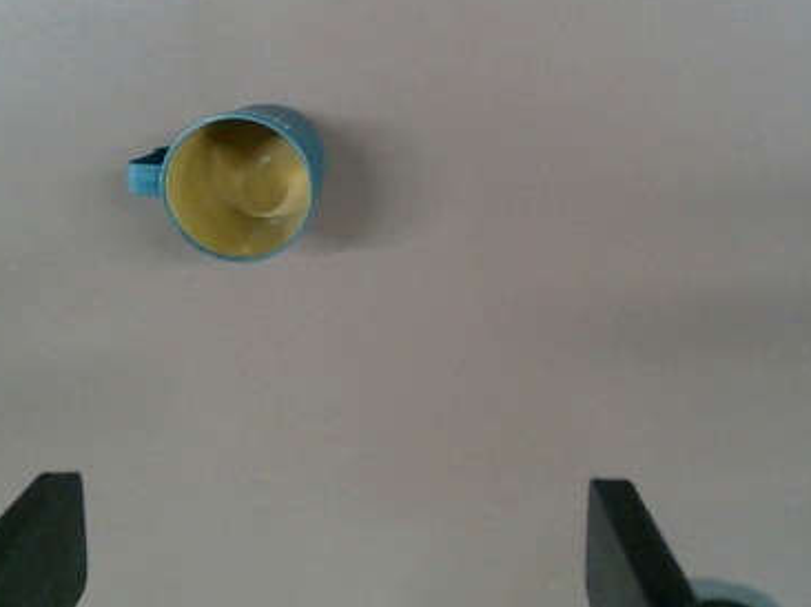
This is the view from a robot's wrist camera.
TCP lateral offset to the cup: left 8.8 cm
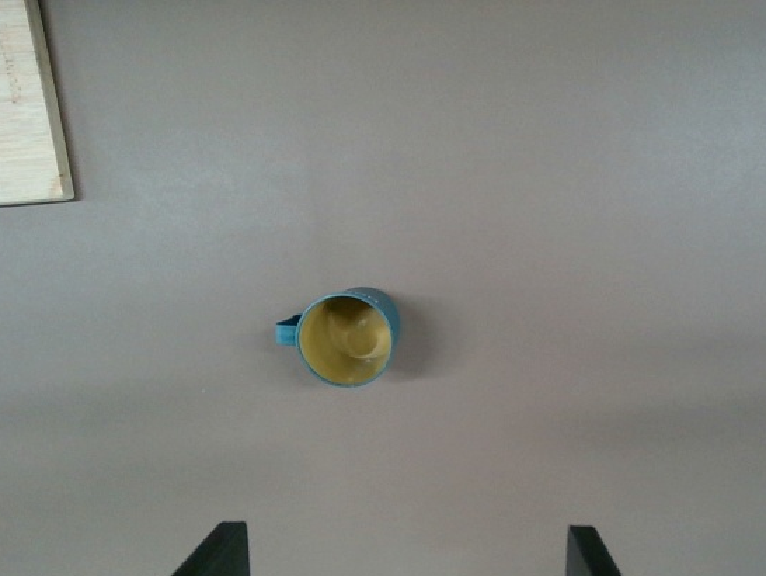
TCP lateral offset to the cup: left 8.8 cm
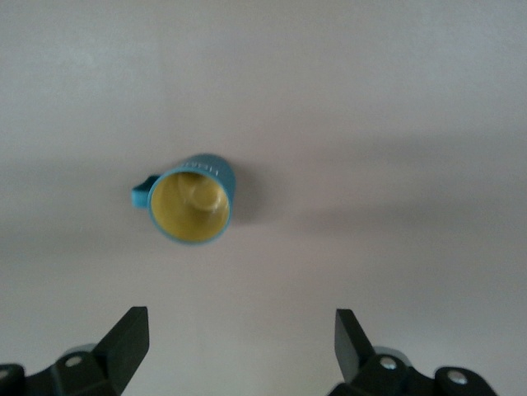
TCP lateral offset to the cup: left 8.7 cm
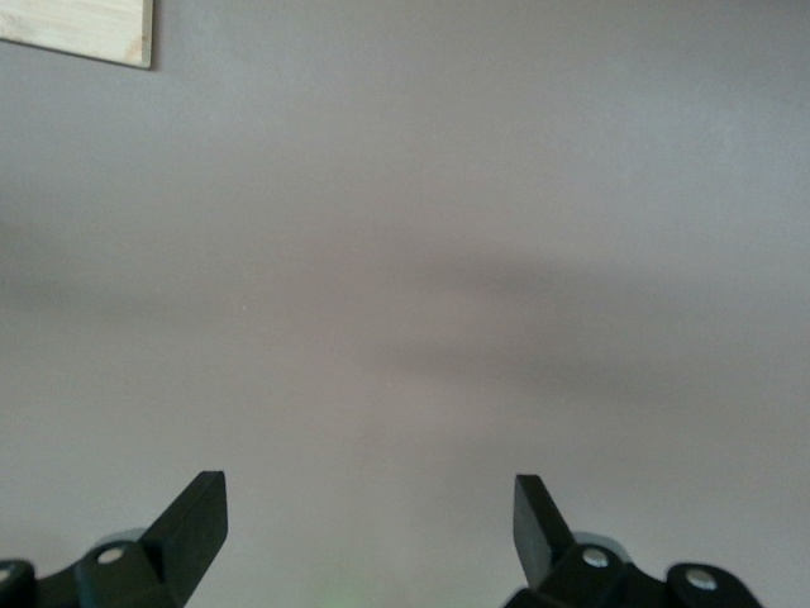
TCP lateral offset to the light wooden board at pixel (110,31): left 23.7 cm
